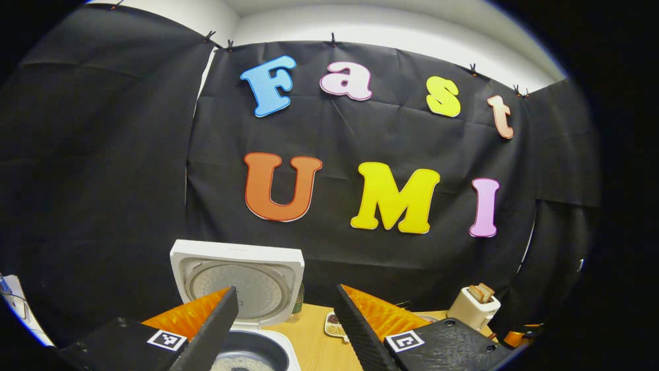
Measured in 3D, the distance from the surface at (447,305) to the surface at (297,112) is 1180 mm.
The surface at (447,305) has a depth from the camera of 717 mm.
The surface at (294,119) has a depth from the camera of 801 mm.
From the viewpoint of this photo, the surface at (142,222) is 532 mm away.
